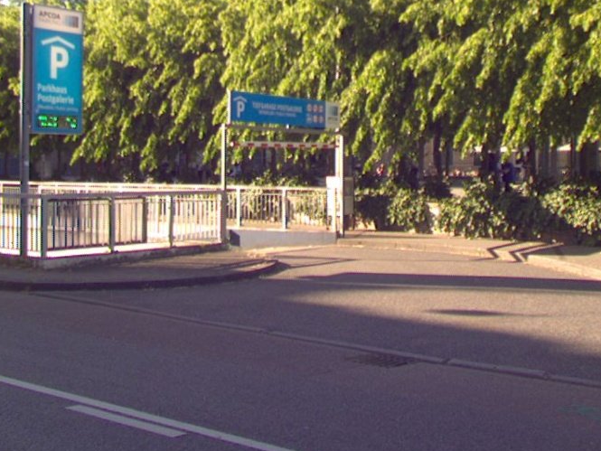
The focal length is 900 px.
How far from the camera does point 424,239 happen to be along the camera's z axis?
63.3ft

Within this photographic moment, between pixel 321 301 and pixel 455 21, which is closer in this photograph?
pixel 321 301

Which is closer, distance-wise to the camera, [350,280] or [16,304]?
[16,304]

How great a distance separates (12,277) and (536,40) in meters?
10.4

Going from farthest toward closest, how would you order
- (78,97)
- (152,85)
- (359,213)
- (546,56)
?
(152,85), (359,213), (546,56), (78,97)

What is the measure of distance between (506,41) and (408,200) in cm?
459

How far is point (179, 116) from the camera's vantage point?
27.2 m

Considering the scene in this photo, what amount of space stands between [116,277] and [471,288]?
484cm

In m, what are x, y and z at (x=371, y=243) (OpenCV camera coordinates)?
(1.46, 0.34, 18.91)

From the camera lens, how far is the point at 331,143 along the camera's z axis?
21125 millimetres

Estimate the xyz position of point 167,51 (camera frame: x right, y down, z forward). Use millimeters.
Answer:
(-4001, -5097, 26692)

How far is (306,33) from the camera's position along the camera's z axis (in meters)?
19.7

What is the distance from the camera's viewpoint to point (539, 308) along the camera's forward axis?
10.4 m

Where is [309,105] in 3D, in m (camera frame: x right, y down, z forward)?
(0.17, -2.39, 18.35)

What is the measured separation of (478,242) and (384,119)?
3.46m

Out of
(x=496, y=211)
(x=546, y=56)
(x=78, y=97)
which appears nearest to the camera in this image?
(x=78, y=97)

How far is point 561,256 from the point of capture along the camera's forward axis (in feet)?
49.3

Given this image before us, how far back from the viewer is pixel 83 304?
1112cm

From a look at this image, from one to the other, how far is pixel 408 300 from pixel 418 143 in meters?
9.76

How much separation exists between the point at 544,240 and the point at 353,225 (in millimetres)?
5271

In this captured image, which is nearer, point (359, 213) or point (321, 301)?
point (321, 301)

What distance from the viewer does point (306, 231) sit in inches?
790

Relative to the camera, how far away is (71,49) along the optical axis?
568 inches
